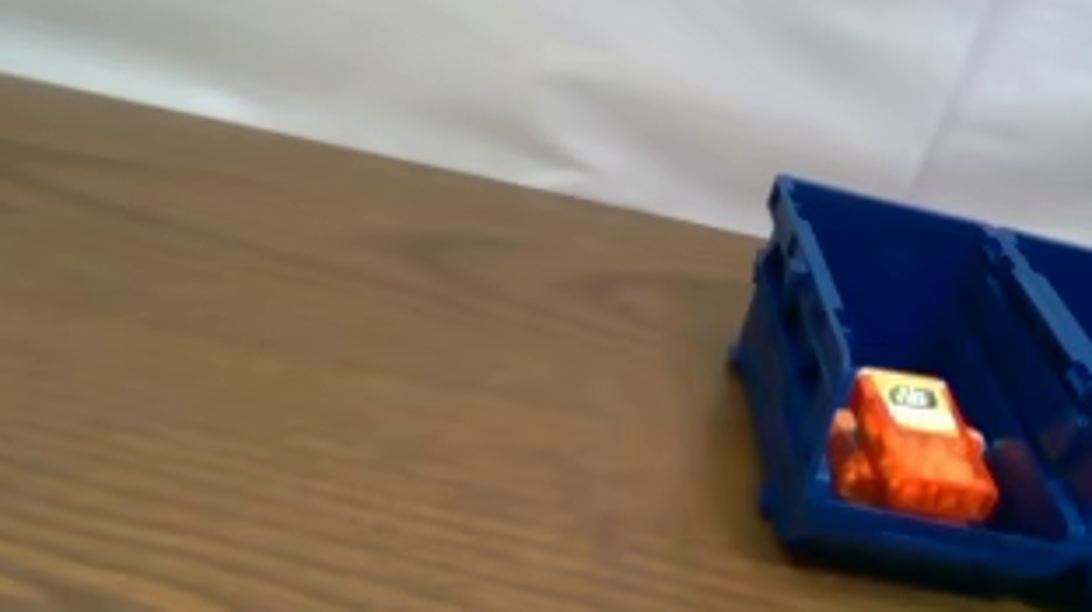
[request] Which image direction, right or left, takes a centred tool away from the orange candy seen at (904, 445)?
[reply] left
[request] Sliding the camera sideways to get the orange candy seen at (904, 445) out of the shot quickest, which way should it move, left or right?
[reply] left
